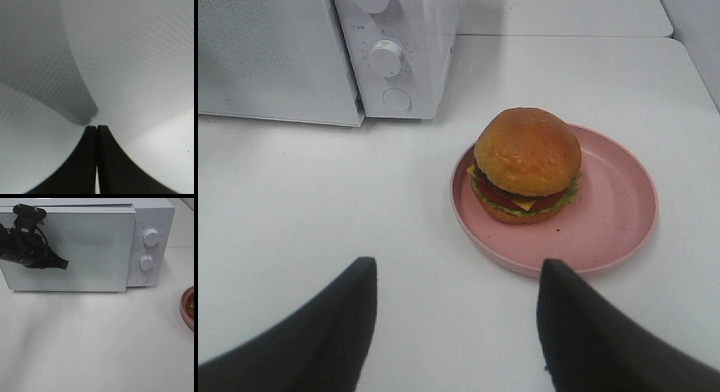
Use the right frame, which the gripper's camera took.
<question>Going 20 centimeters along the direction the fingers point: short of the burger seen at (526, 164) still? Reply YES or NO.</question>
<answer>YES</answer>
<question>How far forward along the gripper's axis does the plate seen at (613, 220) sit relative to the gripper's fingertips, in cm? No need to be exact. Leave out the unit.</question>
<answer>27</answer>
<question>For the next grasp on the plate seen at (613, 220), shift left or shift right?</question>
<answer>right</answer>
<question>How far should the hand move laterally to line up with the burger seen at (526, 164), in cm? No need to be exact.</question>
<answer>right: 6</answer>
